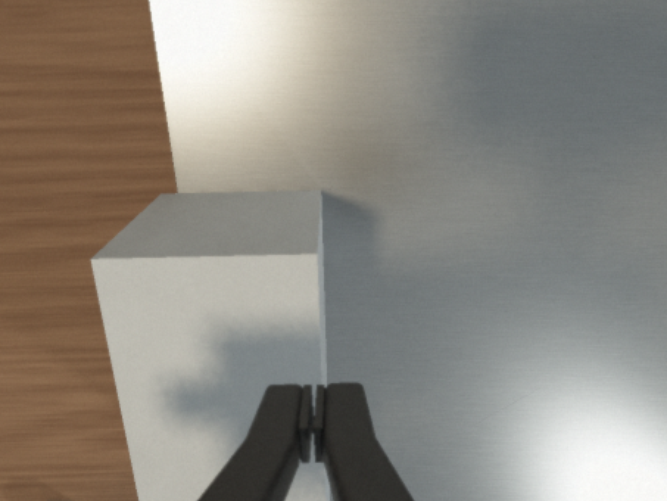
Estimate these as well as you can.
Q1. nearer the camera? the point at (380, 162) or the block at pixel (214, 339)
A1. The block at pixel (214, 339).

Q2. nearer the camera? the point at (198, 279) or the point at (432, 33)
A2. The point at (198, 279).

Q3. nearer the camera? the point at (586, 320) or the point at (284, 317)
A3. The point at (284, 317).

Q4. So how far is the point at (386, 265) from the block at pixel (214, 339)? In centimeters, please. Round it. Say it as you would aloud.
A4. Eight centimetres.

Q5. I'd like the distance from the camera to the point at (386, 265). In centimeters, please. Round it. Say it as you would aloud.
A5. Twenty-one centimetres.

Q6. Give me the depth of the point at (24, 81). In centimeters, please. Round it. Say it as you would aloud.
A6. Eighteen centimetres.

